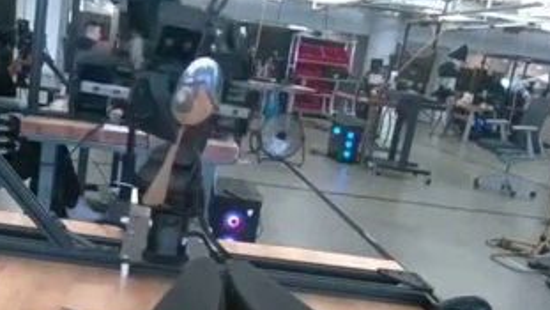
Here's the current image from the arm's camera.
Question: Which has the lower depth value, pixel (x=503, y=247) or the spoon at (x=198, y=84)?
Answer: The spoon at (x=198, y=84) is nearer the lens.

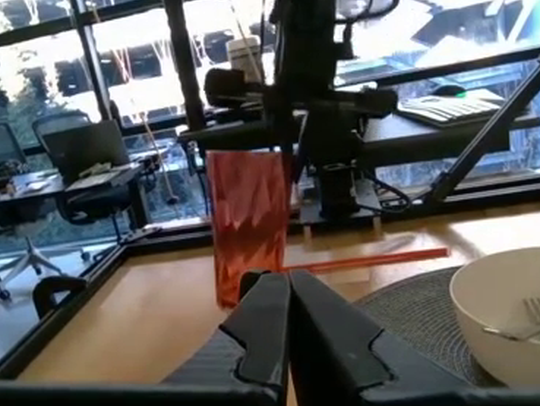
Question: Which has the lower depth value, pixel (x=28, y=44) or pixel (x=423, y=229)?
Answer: Pixel (x=423, y=229) is nearer the lens.

